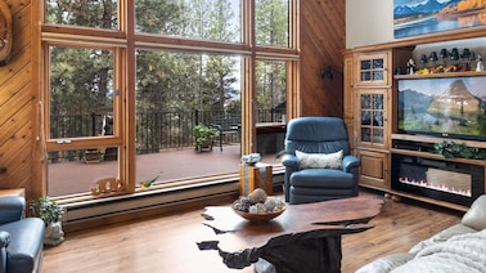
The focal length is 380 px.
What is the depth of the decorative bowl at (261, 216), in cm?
260.9
